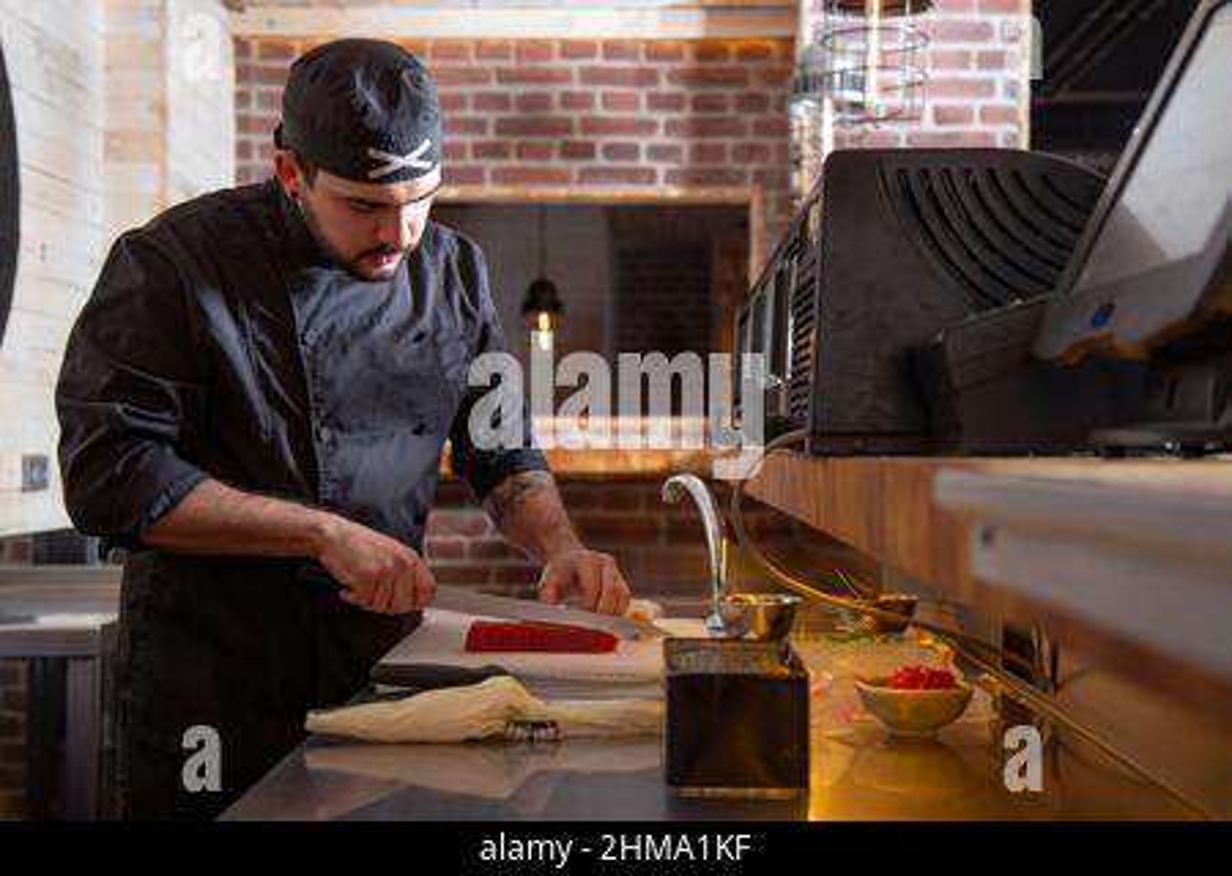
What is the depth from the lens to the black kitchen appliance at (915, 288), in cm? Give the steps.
Edge pixels: (738, 372), (1090, 372)
True size across the line of sight: about 33.1 cm
Apparent size = 1090 - 738 = 352 px
Focal length: about 1500 px
Distance from the camera = focal length * true size / apparent size = 1500 * 33.1 / 352 = 141.1 cm
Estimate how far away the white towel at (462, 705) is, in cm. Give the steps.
Edge pixels: (308, 714), (664, 703)
True size across the line of sight: about 37.7 cm
Apparent size = sqrt((664 - 308)^2 + (714 - 703)^2) = 356 px
Distance from the camera = focal length * true size / apparent size = 1500 * 37.7 / 356 = 158.8 cm
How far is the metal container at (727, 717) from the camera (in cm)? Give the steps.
Edge pixels: (736, 638), (736, 796)
True size across the line of sight: about 14.0 cm
Apparent size = 796 - 638 = 158 px
Distance from the camera = focal length * true size / apparent size = 1500 * 14.0 / 158 = 132.9 cm
